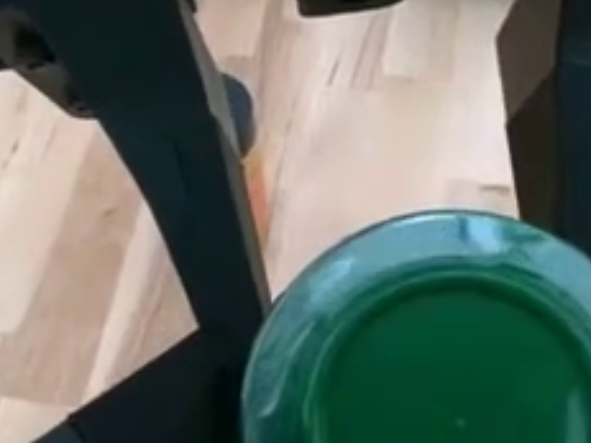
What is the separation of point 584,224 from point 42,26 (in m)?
0.082

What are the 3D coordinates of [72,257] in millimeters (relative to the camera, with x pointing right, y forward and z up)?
(-130, 498, -21)

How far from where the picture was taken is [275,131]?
53.7cm

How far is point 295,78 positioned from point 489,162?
14.1 centimetres

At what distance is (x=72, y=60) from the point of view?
0.116 meters

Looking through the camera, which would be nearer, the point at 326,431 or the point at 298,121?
the point at 326,431

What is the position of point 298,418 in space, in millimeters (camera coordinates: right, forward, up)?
(0, 84, -20)

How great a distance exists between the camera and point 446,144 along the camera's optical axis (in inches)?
20.82

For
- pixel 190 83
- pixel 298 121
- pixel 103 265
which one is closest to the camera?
pixel 190 83

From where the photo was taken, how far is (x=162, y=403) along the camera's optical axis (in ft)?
0.263

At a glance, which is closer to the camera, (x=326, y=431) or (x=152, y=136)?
(x=326, y=431)

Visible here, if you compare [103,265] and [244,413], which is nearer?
[244,413]

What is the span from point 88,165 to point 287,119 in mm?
129

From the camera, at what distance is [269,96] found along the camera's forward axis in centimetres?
55.1

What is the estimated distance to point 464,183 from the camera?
0.514 m

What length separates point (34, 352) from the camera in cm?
47.0

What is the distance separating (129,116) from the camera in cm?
12.0

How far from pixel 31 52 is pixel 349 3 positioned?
7.2 cm

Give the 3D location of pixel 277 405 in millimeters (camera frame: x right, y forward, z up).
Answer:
(-2, 85, -19)

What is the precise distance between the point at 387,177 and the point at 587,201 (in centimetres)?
40.0

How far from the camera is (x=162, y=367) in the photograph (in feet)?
0.293

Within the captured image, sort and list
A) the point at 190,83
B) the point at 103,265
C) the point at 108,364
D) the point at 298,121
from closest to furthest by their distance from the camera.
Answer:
the point at 190,83 → the point at 108,364 → the point at 103,265 → the point at 298,121

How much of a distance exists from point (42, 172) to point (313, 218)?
0.563ft
